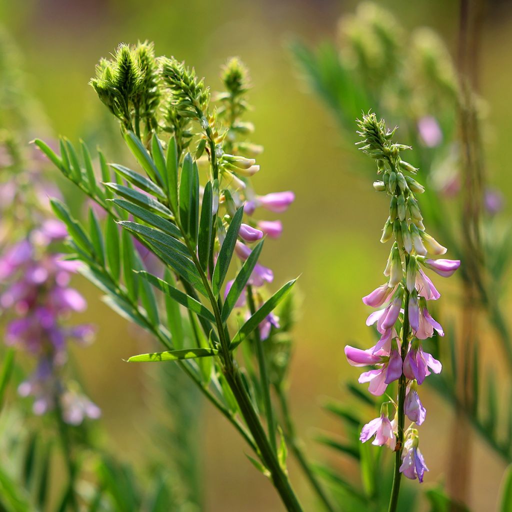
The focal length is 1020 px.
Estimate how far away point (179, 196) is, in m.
0.31
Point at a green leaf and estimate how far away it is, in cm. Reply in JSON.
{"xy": [206, 227], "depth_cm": 30.6}
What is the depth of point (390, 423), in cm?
30.4
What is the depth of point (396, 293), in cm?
30.0
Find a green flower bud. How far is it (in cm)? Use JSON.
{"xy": [411, 274], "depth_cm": 29.4}
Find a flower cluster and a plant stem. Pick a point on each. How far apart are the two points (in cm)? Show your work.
Flower cluster: pixel (401, 302), depth ~ 29.9 cm
Plant stem: pixel (262, 374), depth ~ 33.8 cm
Gap in the image plane ~ 4.8 cm
Depth gap = 33.8 - 29.9 = 3.9 cm
Distance = sqrt(gap in the image plane**2 + depth gap**2) = sqrt(4.8**2 + 3.9**2) = 6.2 cm
